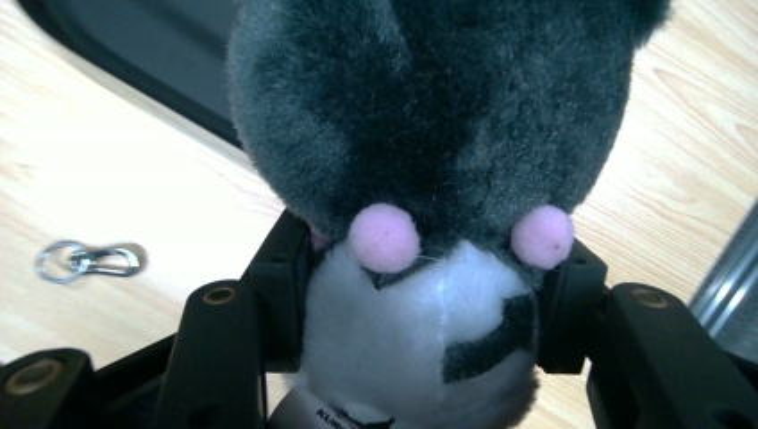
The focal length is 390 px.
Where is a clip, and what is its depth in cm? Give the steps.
Location: (83, 263)
Edges: (34, 265), (137, 253)
Apparent size = √((137 − 34)² + (265 − 253)²) = 104 px
Real size ≈ 7.4 cm
Depth = focal length × real size / apparent size = 390 × 7.4 / 104 = 27.8 cm
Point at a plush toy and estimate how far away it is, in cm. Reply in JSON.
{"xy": [428, 111], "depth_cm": 6.1}
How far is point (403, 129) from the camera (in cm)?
6.2
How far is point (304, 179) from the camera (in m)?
0.068
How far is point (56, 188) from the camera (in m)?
0.273
